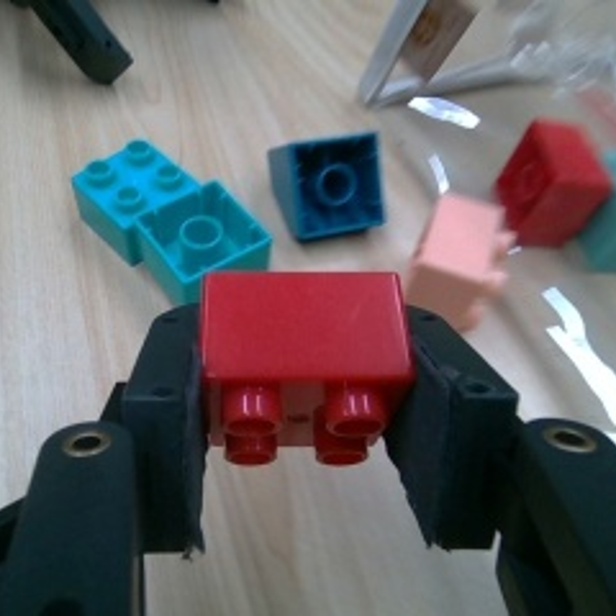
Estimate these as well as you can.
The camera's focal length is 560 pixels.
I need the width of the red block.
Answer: approximately 0.031m
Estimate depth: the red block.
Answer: approximately 0.087m
